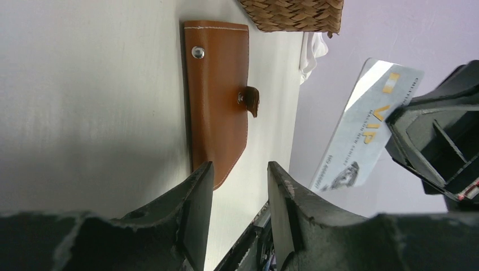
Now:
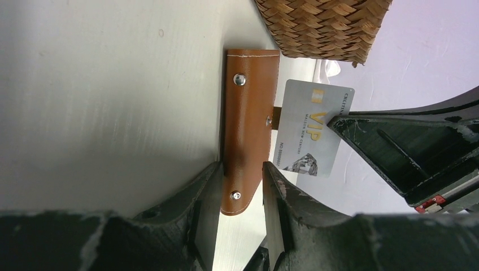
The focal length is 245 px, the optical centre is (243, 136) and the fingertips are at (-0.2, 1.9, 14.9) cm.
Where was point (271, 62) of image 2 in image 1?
[237, 36]
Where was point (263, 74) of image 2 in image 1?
[227, 48]
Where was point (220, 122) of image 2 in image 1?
[184, 100]
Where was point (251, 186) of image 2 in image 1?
[225, 163]
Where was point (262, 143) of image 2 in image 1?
[234, 121]
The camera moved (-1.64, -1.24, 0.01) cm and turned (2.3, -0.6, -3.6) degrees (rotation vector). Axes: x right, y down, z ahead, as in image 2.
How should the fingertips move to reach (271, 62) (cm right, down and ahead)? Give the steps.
In image 1: (237, 36)
Lens distortion: small
With the camera's turn undone = (237, 36) rotated by (-2.3, 0.6, 3.6) degrees = (246, 47)
Disparity in x = 246 - 271 = -25 px
Pixels from centre = 246 - 243 = 3 px
Depth = (focal length * move right - pixels from centre * move ahead) / disparity = (245 * (-1.64) - 3 * 0.01) / (-25) = (-401.8 - 0.03) / (-25) = -401.83 / (-25) = 16.1 cm
Right of the camera = (x - centre x) * depth / focal length = (271 - 243) * 16.1 / 245 = 1.8 cm
Down from the camera = (y - centre y) * depth / focal length = (62 - 136) * 16.1 / 245 = -4.9 cm
Offset = (right, down, depth) - fingertips = (1.8, -4.9, 16.1) - (-0.2, 1.9, 14.9) = (2.0, -6.8, 1.2) cm
Between the fingers? no
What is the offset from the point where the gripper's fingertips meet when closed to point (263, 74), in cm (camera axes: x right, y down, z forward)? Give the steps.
In image 1: (227, 48)
Lens distortion: small
With the camera's turn undone = (227, 48) rotated by (-2.3, 0.6, 3.6) degrees = (235, 58)
Disparity in x = 235 - 263 = -28 px
Pixels from centre = 235 - 243 = -8 px
Depth = (focal length * move right - pixels from centre * move ahead) / disparity = (245 * (-1.64) - (-8) * 0.01) / (-28) = (-401.8 - (-0.08)) / (-28) = -401.72 / (-28) = 14.3 cm
Right of the camera = (x - centre x) * depth / focal length = (263 - 243) * 14.3 / 245 = 1.2 cm
Down from the camera = (y - centre y) * depth / focal length = (74 - 136) * 14.3 / 245 = -3.6 cm
Offset = (right, down, depth) - fingertips = (1.2, -3.6, 14.3) - (-0.2, 1.9, 14.9) = (1.4, -5.5, -0.6) cm
Between the fingers? no
